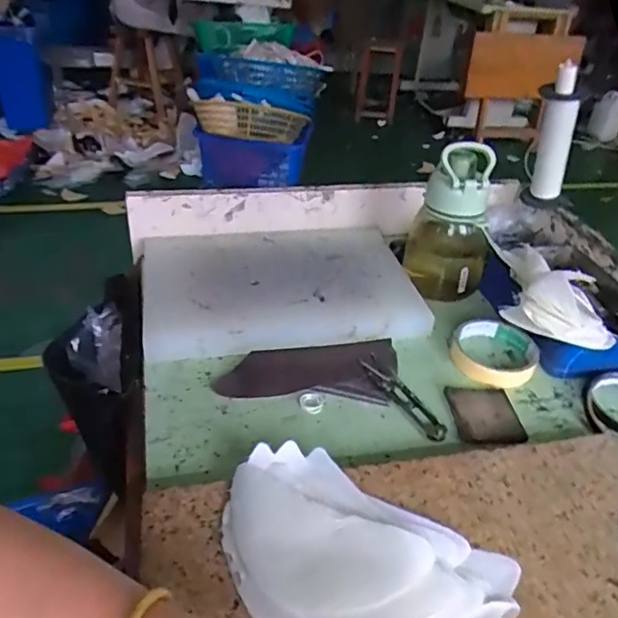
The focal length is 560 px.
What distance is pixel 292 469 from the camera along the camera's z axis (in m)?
0.418

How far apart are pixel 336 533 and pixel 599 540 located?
191 mm

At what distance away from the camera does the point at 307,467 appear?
0.422m

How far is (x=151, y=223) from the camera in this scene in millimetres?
691

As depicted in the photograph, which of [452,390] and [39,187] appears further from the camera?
[39,187]

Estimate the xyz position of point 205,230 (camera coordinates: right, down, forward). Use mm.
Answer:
(-134, -102, 730)

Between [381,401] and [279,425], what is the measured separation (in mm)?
100

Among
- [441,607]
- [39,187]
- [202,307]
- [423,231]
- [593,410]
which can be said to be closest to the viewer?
[441,607]

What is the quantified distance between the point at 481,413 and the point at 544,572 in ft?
0.520

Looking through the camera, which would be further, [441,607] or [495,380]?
[495,380]

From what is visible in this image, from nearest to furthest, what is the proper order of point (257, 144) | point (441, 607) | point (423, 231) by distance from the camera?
1. point (441, 607)
2. point (423, 231)
3. point (257, 144)

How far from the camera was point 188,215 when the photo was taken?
710 mm

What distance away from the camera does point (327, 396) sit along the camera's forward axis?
519 millimetres

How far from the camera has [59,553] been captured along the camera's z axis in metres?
0.270

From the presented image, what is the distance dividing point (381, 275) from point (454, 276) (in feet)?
0.290

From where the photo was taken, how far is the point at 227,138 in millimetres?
2767

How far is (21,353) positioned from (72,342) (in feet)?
3.845

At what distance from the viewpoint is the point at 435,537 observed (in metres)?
0.382

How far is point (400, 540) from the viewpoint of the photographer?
37.1 centimetres

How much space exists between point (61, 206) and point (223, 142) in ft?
2.685

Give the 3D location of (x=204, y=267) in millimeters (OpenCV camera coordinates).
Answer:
(-122, -48, 653)

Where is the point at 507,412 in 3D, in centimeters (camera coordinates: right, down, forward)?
(18.3, 9.5, 51.8)

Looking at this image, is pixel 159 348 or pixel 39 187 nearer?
pixel 159 348
